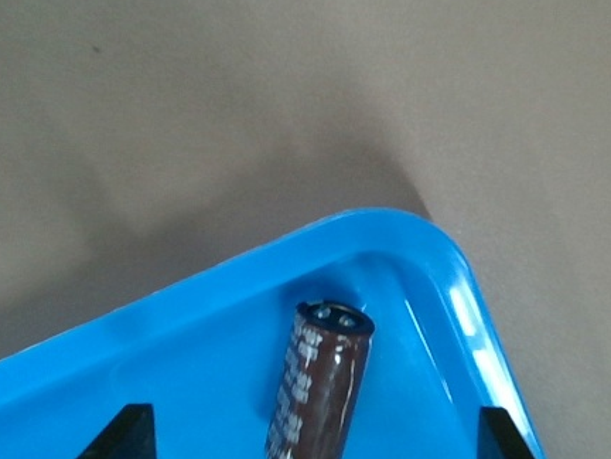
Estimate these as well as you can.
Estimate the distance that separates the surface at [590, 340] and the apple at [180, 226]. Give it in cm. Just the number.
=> No apple in this image.
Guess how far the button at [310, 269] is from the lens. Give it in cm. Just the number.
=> Not in view.
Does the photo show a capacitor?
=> Yes.
